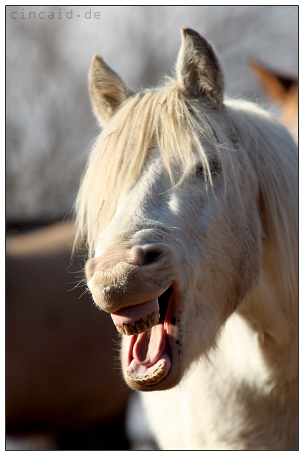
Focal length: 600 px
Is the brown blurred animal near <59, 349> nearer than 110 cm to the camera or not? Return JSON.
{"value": false}

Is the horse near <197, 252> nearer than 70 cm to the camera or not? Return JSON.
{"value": false}

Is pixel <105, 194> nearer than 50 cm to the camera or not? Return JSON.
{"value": false}

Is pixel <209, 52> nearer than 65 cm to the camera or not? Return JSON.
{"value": false}

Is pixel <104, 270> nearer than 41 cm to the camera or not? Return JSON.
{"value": false}

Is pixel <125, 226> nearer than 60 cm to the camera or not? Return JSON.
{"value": false}

